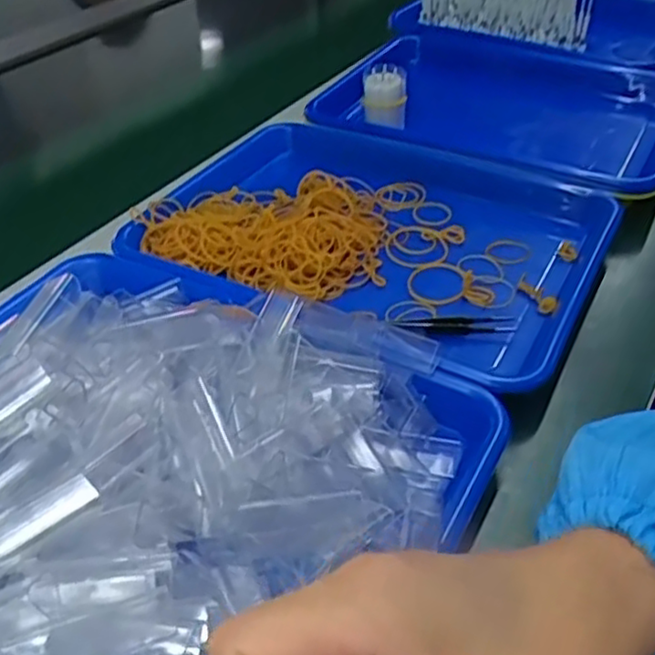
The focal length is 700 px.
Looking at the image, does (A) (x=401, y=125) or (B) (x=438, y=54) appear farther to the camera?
(B) (x=438, y=54)

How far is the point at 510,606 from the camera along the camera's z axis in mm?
188

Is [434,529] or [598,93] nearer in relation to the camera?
[434,529]

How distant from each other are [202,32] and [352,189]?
2362mm

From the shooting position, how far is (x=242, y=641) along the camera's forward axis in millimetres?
180

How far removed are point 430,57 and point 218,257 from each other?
43.4 centimetres

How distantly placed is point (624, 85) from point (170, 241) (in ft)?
1.73

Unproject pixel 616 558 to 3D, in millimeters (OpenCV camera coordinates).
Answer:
(87, 70, 210)

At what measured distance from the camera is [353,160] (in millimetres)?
623

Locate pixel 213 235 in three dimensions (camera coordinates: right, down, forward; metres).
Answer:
(-0.084, -0.068, 0.514)

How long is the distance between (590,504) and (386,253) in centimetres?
32.2

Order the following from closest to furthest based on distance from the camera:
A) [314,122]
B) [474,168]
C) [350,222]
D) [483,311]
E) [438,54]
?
[483,311], [350,222], [474,168], [314,122], [438,54]

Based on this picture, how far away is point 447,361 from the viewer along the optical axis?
0.41 meters

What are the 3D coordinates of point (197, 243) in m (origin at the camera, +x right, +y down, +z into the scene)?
(-0.094, -0.061, 0.505)

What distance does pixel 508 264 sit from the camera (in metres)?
0.53

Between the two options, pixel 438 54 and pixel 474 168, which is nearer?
pixel 474 168

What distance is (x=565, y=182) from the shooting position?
0.57 m

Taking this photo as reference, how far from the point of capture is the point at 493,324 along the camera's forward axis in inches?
18.34

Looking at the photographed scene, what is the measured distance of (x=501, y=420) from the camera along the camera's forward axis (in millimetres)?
375

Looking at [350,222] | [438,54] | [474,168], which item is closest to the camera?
[350,222]

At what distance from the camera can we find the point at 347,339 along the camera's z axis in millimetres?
404

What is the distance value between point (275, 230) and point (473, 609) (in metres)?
0.37
